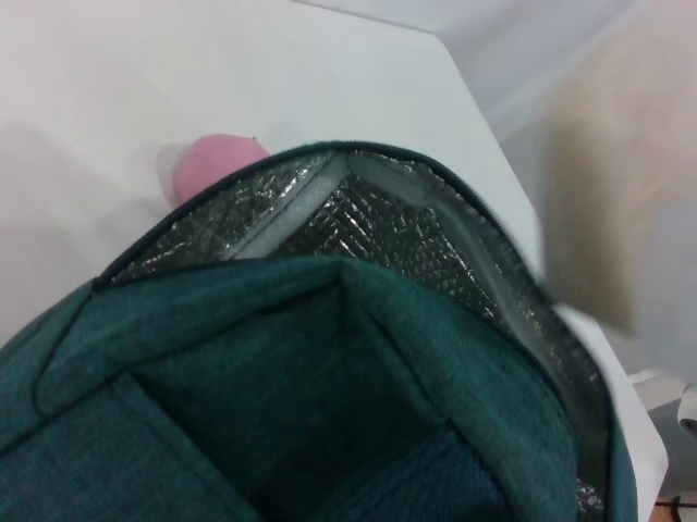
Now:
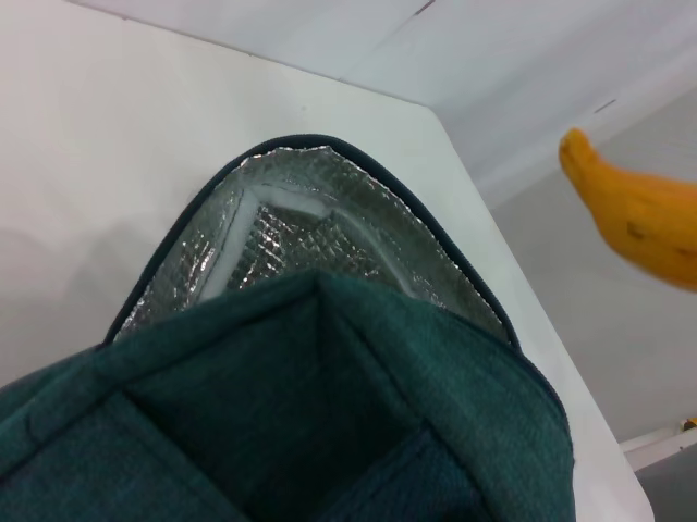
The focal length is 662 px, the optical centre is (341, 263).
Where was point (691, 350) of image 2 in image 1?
out of view
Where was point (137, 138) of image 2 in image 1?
[97, 93]
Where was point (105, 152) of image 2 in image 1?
[58, 112]
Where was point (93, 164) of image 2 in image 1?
[44, 127]
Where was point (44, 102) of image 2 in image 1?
out of view
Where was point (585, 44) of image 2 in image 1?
out of view
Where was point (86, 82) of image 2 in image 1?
[36, 32]
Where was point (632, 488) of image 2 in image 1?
[644, 430]
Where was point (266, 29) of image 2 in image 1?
out of view
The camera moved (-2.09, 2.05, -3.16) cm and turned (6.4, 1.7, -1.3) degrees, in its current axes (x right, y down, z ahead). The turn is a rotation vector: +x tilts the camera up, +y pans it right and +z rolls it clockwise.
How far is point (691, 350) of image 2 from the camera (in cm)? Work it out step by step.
In image 1: out of view, so can't triangulate
Depth by eye ≈ 145.0 cm
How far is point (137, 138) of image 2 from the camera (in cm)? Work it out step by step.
In image 1: (97, 93)
Lens distortion: small
Corrected for the turn = (97, 93) rotated by (-6.4, -1.7, 1.3) degrees = (83, 163)
Shift in x = 83 − 137 = -54 px
Pixels from centre = 83 − 341 = -258 px
Depth = (focal length × move right − pixels from centre × move ahead) / shift = (662 × (-2.09) − (-258) × (-3.16)) / (-54) = (-1383.58 − 815.28) / (-54) = -2198.86 / (-54) = 40.7 cm
